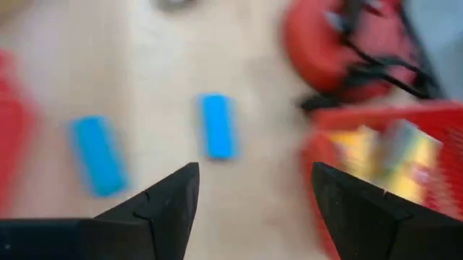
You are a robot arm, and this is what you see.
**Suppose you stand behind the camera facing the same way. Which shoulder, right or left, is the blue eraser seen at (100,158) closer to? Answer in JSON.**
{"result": "left"}

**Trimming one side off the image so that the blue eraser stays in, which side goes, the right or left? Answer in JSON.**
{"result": "right"}

